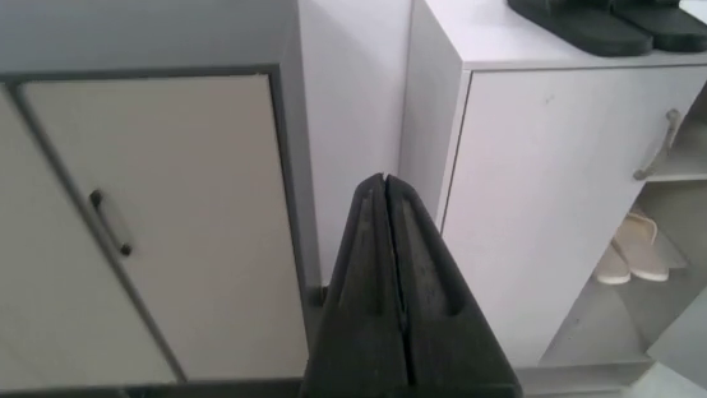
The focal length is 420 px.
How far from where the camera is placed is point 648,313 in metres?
0.787

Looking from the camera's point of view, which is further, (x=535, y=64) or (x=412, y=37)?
(x=412, y=37)

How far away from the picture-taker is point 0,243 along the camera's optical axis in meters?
0.501

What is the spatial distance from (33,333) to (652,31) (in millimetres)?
895

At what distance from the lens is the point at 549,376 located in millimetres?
855

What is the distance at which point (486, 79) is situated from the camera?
0.412m

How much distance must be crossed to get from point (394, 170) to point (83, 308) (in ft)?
1.829

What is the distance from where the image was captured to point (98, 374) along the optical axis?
712 millimetres

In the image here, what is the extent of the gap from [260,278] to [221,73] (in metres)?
0.291

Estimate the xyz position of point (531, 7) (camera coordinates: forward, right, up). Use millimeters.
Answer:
(471, 201, 216)

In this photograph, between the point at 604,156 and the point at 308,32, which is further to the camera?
the point at 308,32

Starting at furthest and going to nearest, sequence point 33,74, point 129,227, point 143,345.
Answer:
point 143,345
point 129,227
point 33,74

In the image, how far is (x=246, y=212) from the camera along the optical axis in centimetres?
49.8

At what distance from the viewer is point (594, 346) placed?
2.627ft

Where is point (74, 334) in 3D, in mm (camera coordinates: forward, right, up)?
(632, -434, -212)

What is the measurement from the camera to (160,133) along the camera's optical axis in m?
0.424

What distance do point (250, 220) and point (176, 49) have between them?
0.204m
